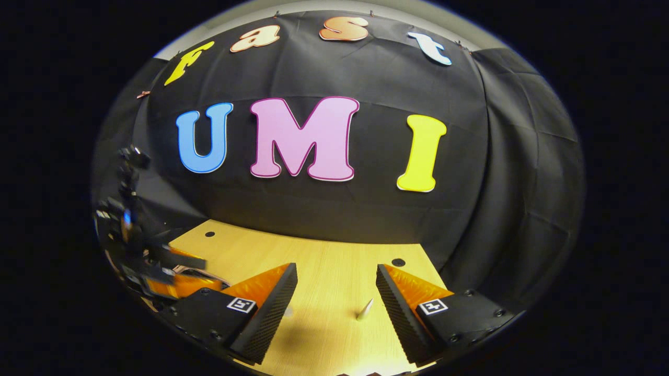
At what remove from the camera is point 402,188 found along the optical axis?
1.811 feet

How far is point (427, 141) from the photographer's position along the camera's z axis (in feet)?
1.595

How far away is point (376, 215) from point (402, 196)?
127 millimetres

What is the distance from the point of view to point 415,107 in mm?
450

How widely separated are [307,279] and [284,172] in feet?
1.354

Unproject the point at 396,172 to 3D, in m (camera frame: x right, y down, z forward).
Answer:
(0.208, -0.078, 0.533)

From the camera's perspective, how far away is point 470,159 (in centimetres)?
49.6

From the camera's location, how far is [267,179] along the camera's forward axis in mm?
561

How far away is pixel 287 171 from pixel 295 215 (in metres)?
0.202

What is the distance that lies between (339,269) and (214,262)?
479mm

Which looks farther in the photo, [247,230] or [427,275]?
[247,230]

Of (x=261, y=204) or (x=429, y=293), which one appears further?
(x=261, y=204)

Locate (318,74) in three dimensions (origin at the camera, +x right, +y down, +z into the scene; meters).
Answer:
(-0.058, -0.445, 0.423)

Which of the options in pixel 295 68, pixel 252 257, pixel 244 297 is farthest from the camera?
pixel 252 257

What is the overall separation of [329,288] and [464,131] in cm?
79.7

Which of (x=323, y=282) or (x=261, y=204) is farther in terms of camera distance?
(x=261, y=204)

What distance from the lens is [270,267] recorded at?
504mm

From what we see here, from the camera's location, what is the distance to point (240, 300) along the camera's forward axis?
0.209 feet

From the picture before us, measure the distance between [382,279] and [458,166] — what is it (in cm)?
61.8

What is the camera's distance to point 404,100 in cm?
44.4

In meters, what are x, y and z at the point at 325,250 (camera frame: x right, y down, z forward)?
(-0.039, 0.266, 0.630)

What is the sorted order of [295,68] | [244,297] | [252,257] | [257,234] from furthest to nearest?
1. [257,234]
2. [252,257]
3. [295,68]
4. [244,297]

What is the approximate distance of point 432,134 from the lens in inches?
18.77
